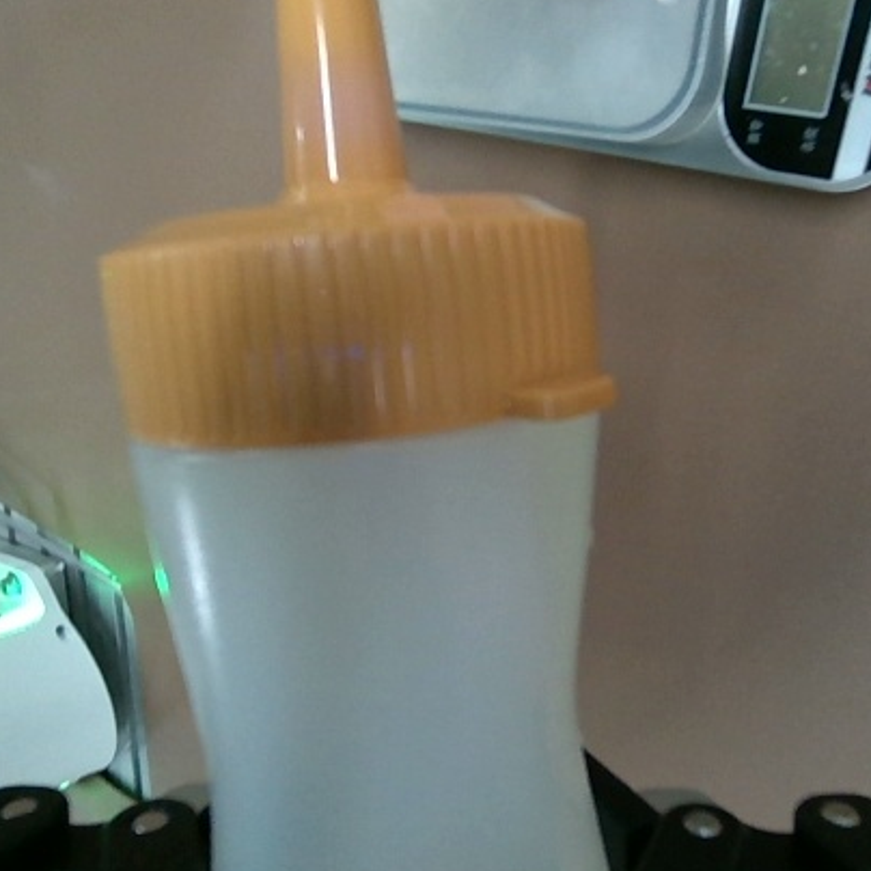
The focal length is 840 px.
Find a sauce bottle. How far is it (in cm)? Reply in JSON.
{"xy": [369, 650], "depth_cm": 9.0}
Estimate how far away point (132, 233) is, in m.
0.407
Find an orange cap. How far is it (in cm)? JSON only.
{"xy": [348, 328], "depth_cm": 7.9}
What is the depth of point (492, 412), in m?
0.085
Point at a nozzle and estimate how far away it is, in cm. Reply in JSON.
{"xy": [335, 70], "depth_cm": 9.2}
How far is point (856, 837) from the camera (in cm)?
9.8
